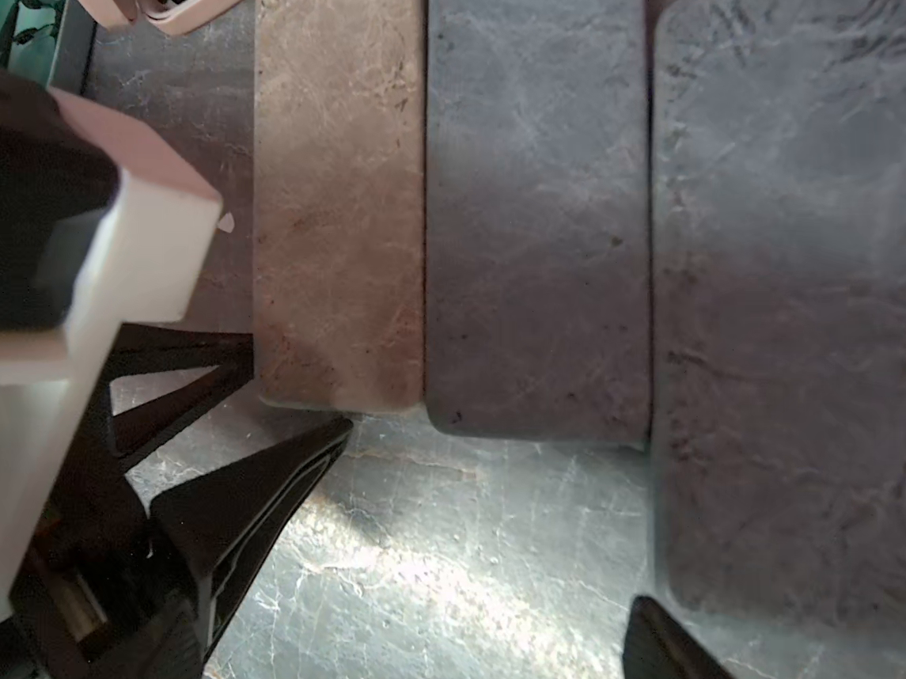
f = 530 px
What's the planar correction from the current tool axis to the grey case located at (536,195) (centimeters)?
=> Go 3.8 centimeters to the right and 5.1 centimeters up.
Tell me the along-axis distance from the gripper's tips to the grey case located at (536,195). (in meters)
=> I'd say 0.097 meters.
